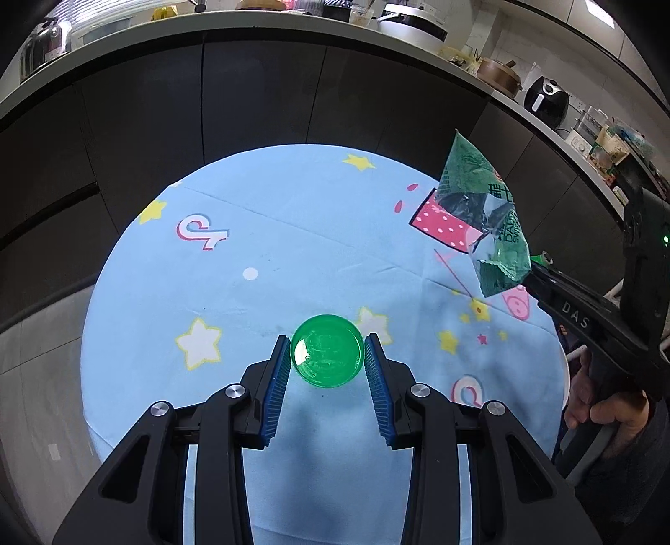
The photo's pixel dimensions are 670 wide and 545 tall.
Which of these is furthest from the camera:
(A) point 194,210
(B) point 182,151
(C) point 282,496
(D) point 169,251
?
(B) point 182,151

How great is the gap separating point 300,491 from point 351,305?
6.06 inches

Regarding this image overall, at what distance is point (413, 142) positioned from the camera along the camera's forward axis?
1.004 meters

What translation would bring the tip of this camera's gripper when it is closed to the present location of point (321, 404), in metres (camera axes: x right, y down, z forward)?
(-0.005, 0.051, 0.037)

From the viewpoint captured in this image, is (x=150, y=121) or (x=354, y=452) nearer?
(x=354, y=452)

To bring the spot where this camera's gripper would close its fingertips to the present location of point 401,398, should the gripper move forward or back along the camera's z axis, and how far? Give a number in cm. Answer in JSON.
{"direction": "back", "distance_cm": 5.6}

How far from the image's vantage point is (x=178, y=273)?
0.197 meters

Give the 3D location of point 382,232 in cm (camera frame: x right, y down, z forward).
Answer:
(5.9, -5.6, 27.9)

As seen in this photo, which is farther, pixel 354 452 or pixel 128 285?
pixel 128 285

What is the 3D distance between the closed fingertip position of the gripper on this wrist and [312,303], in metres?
0.084

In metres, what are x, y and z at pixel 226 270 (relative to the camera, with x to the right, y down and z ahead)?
(-0.089, -0.010, 0.210)

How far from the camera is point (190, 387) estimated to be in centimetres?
15.1

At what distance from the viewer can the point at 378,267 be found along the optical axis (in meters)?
0.249

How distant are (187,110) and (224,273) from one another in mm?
574

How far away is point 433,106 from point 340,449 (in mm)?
1203

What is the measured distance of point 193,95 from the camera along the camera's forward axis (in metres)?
0.449

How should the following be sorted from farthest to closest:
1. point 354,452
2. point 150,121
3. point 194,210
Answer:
point 150,121
point 194,210
point 354,452

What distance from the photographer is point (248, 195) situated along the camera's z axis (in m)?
0.268

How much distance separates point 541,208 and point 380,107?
3.113ft

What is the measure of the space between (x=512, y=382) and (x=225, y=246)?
1.050 feet

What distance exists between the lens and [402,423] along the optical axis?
65mm

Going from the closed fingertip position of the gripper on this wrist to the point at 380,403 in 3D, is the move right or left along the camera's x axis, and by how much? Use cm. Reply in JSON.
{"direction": "right", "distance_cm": 1.8}

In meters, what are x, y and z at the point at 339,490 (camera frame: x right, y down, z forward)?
(0.007, 0.141, 0.132)

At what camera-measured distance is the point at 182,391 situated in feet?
0.483

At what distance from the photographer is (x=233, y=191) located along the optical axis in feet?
0.876

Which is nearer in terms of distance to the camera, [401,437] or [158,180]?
[401,437]

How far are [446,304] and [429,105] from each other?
1.023 metres
